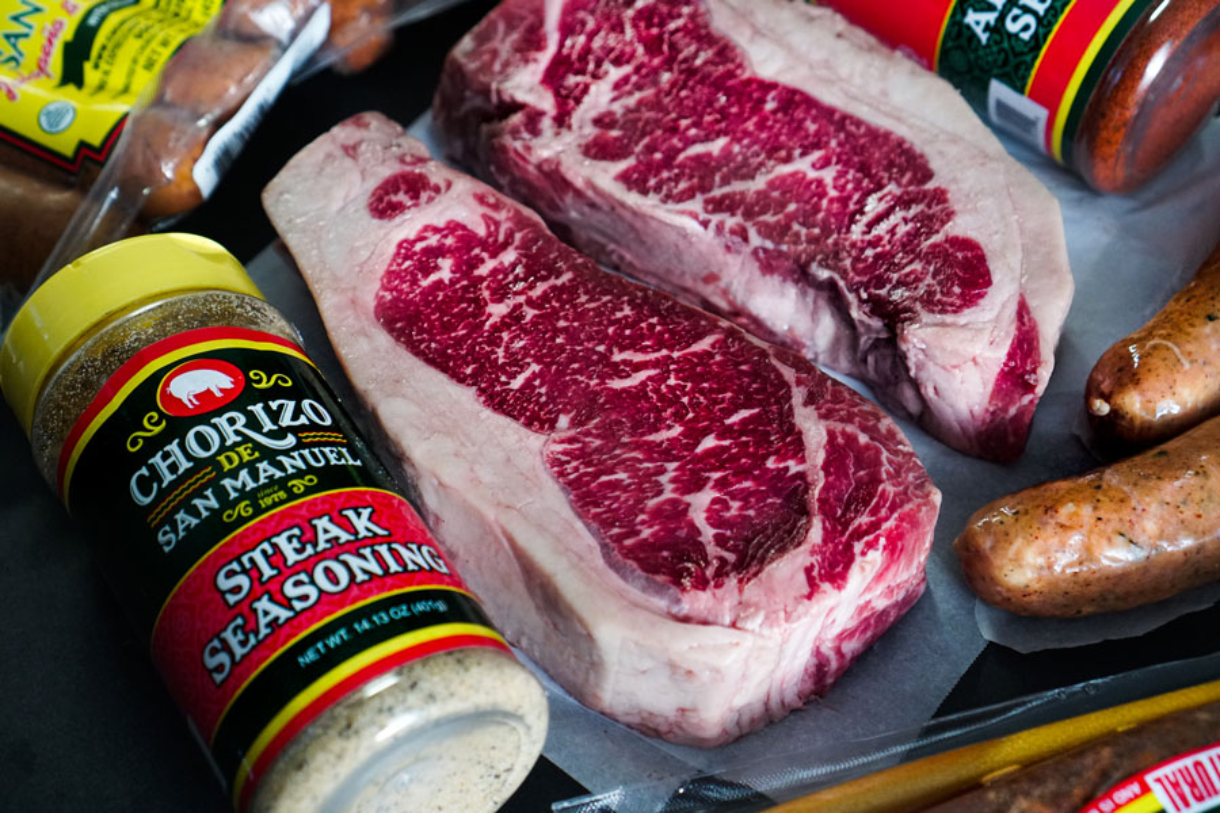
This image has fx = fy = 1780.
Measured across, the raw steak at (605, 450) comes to 0.093 meters.
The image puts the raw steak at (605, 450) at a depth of 0.451 meters.
